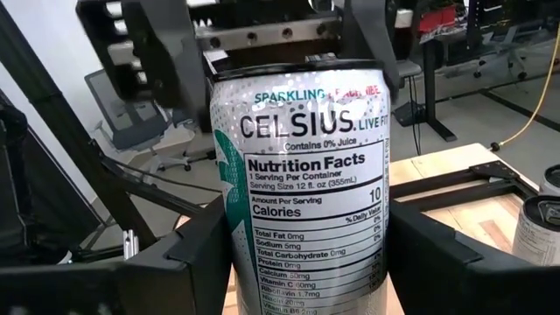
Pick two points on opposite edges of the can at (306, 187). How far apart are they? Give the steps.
Real span ≈ 4.6 cm
Endpoints: (223, 187), (388, 187)
Span in the image = 388 − 223 = 165 px
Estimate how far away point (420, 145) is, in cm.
217.9
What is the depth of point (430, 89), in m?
2.334
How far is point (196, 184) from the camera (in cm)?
258.8
